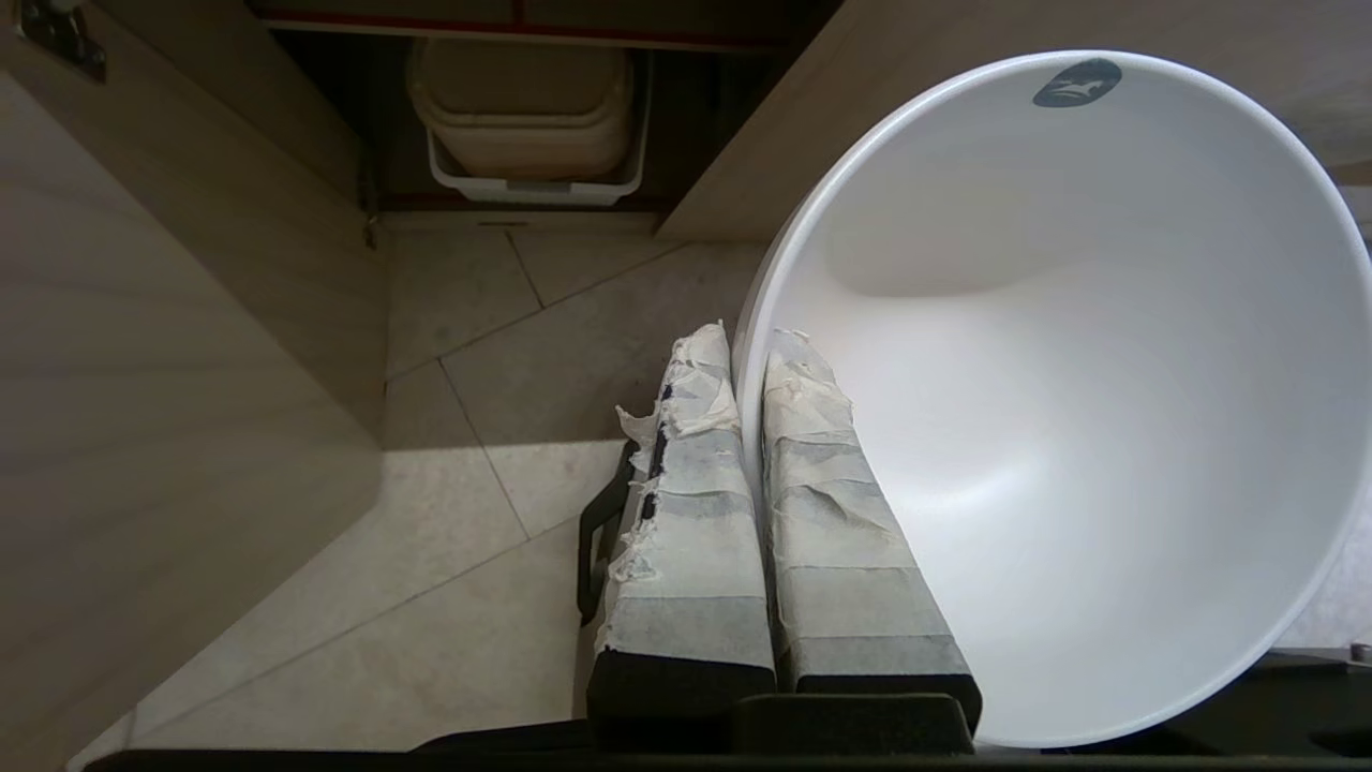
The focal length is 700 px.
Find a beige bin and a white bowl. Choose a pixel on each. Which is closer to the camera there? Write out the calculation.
Beige bin: pixel (521, 105), depth ≈ 73.9 cm
White bowl: pixel (1064, 275), depth ≈ 16.7 cm
Compare the depths: 16.7 < 73.9
Answer: white bowl
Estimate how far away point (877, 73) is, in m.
0.471
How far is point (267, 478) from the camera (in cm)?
62.8
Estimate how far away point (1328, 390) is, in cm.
14.7
